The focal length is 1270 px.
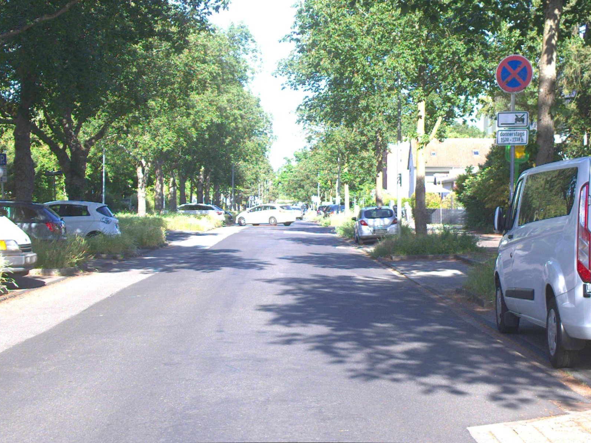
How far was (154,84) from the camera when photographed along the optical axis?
4226 centimetres

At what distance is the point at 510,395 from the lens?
10.6m

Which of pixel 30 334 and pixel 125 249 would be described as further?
pixel 125 249

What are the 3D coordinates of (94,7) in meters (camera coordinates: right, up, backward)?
(-4.55, 4.81, -28.63)

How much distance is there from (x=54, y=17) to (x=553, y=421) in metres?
21.7

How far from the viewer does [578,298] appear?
11470mm

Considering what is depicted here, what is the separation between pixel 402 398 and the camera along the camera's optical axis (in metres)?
10.0

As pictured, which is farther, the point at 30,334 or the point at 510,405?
the point at 30,334

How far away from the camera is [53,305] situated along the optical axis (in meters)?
19.0

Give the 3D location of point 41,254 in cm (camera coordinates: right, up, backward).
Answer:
(-447, -59, -2229)

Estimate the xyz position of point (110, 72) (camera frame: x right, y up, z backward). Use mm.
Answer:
(-5167, 4137, -35432)

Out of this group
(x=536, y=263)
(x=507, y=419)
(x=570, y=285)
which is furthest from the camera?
(x=536, y=263)

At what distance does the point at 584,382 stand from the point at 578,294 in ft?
2.62

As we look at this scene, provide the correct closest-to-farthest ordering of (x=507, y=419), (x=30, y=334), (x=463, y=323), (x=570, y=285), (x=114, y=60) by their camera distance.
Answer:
(x=507, y=419) < (x=570, y=285) < (x=30, y=334) < (x=463, y=323) < (x=114, y=60)

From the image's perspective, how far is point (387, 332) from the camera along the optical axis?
51.5 ft

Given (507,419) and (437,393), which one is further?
(437,393)

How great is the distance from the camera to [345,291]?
23278 millimetres

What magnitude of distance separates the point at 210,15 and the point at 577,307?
57.8ft

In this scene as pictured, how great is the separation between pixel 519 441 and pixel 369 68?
28770 millimetres

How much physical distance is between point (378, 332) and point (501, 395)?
5.17 metres

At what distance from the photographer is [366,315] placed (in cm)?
1789

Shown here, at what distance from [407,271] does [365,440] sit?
2297cm

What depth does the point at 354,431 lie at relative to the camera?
28.5 feet
